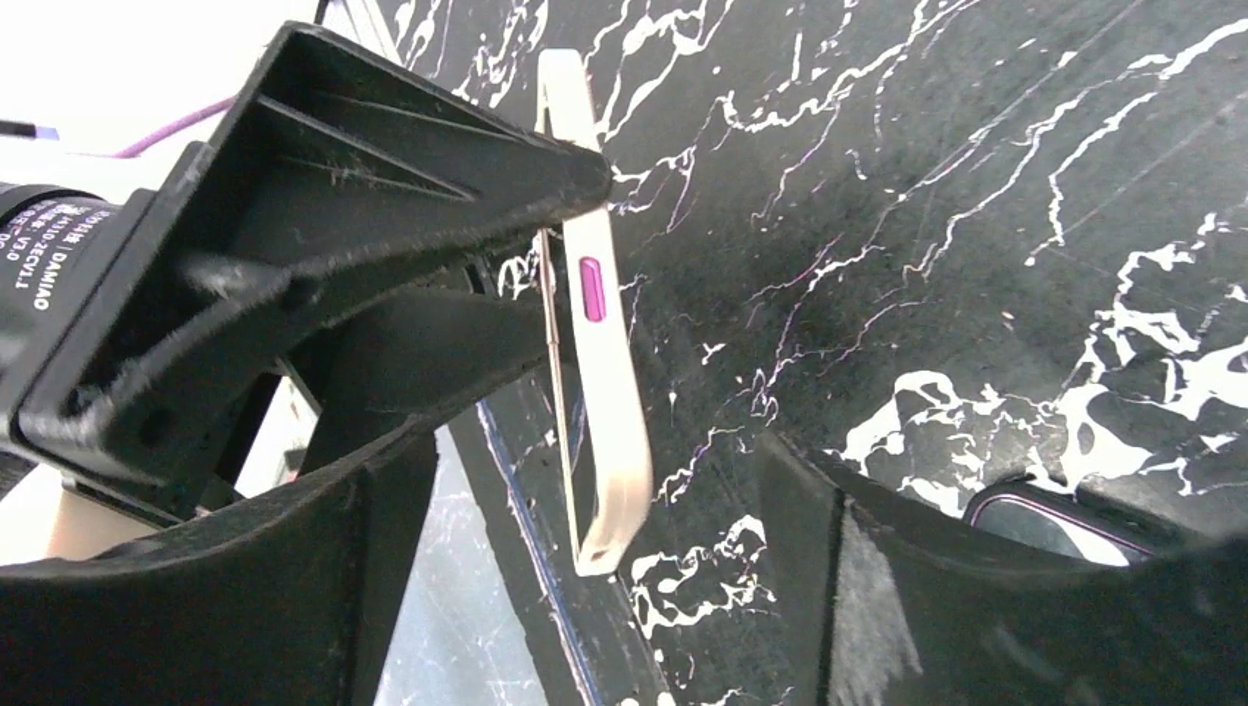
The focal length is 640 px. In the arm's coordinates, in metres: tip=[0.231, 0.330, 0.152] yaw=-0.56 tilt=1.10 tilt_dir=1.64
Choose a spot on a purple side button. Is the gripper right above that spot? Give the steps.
Purple side button: at (593, 290)
Spot straight below the gripper: (873, 389)
Offset right in the image ≈ 0.000 m
Offset up in the image ≈ 0.033 m
Image right, in the arm's axes = (cos(yaw), sin(yaw)) = (cos(-0.56), sin(-0.56)) = (0.847, -0.531)
Image up, in the arm's axes = (-sin(yaw), cos(yaw)) = (0.531, 0.847)
Move = offset right × image right + offset up × image up = 0.000 × (0.847, -0.531) + 0.033 × (0.531, 0.847) = (0.018, 0.028) m
New position = tip + move = (0.231, 0.330) + (0.018, 0.028) = (0.249, 0.358) m
Length of the move = √(0.018² + 0.028²) = 0.033 m
Lined up (within 0.02 m)? 0.033 ≥ 0.02, so no
